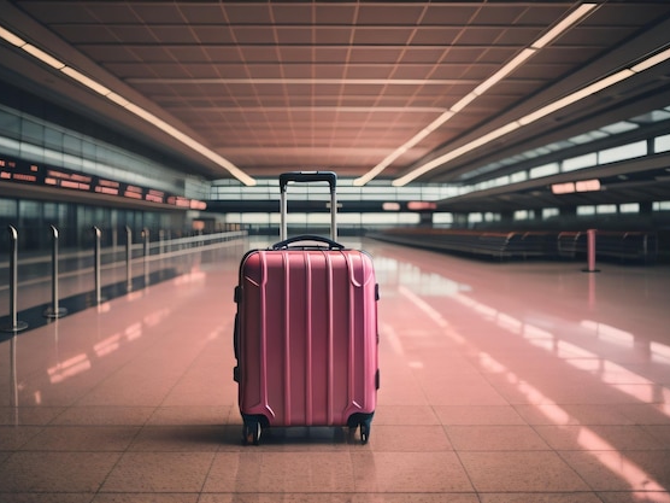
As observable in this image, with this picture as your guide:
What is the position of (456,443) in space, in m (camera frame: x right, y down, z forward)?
(0.64, 1.01, 2.68)

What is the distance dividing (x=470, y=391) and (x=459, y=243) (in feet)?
58.1

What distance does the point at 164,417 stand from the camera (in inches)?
119

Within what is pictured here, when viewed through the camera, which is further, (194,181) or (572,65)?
(194,181)

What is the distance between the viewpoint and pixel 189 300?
801 centimetres

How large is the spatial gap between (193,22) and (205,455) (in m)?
8.87

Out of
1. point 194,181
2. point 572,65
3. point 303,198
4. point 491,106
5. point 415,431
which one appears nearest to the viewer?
point 415,431

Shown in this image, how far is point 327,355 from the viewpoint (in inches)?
104

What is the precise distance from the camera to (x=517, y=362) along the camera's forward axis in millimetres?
4340

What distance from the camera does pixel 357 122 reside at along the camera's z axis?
18717 millimetres

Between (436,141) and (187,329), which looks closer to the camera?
(187,329)

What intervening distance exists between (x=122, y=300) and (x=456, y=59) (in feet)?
29.0

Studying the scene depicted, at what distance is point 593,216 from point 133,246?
22.1m

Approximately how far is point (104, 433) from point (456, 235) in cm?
1990

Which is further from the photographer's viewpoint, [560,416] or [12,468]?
[560,416]

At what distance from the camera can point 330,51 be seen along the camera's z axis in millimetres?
10968

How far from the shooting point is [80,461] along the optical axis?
2437 mm

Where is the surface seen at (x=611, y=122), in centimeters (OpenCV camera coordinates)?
(939, -438, 1725)

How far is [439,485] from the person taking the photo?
7.33ft

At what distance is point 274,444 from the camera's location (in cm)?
268

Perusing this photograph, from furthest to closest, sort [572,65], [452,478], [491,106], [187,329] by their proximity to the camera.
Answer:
[491,106] > [572,65] > [187,329] > [452,478]

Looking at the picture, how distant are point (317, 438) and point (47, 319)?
16.2 ft

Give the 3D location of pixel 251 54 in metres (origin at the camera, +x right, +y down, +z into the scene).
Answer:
(-1.86, -4.36, 11.16)
